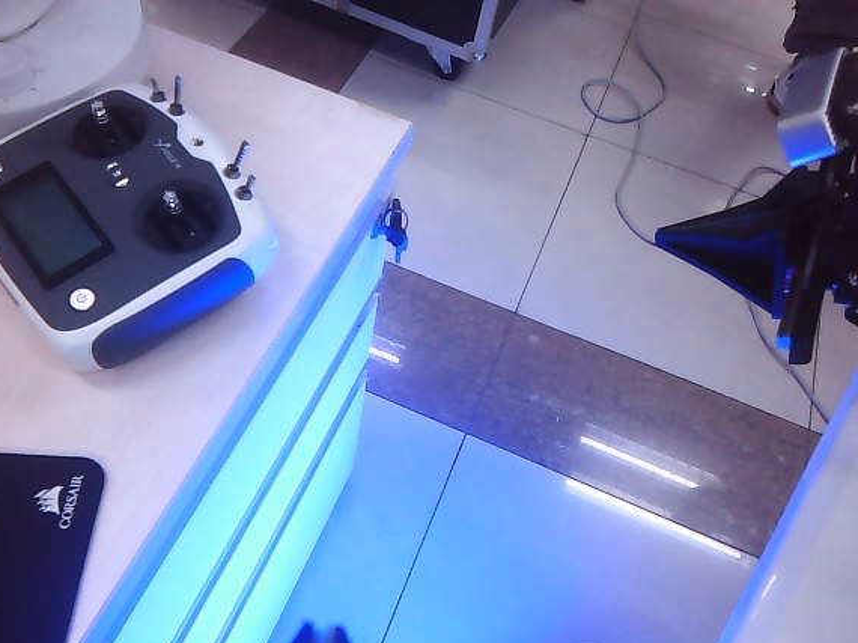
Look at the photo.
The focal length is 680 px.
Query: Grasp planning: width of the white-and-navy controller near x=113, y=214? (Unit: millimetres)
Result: Something like 151 millimetres.
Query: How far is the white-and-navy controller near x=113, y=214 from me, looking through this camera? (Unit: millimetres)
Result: Around 402 millimetres.
